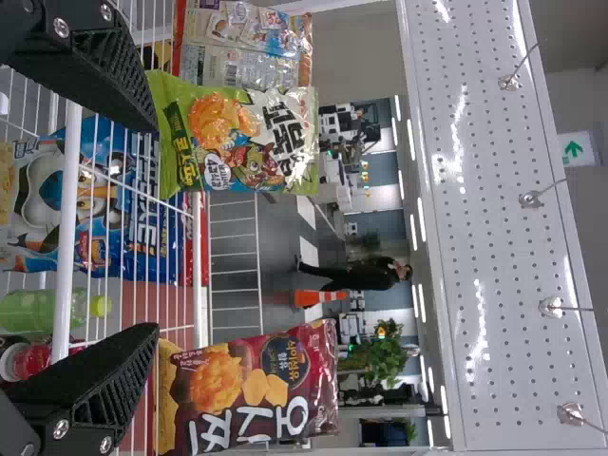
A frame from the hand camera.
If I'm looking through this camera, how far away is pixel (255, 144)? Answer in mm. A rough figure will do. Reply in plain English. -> I'd say 522 mm.
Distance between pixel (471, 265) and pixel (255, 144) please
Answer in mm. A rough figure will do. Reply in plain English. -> Roughly 340 mm in a straight line.
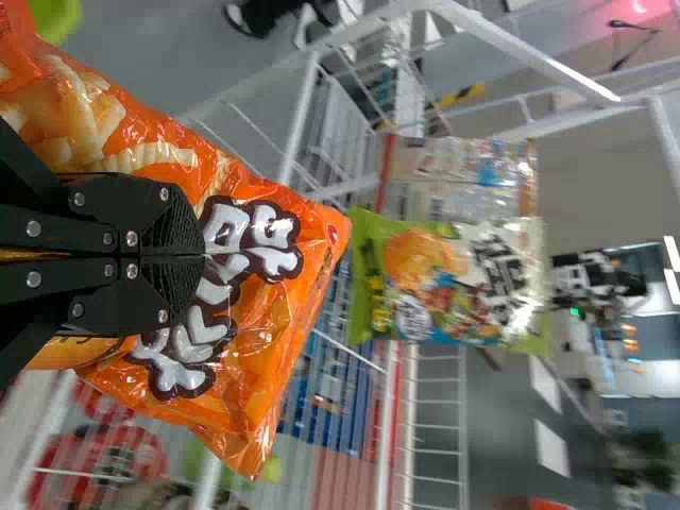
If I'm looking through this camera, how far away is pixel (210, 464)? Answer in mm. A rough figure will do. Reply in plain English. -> I'd say 288 mm.
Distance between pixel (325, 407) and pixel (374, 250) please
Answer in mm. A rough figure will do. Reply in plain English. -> Roughly 219 mm in a straight line.
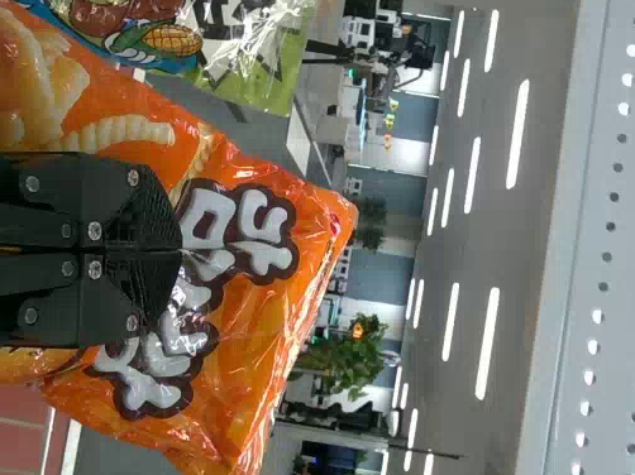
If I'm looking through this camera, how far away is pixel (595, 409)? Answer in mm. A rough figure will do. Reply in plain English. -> I'd say 247 mm.
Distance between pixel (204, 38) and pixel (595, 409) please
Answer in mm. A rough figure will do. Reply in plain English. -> Roughly 277 mm in a straight line.
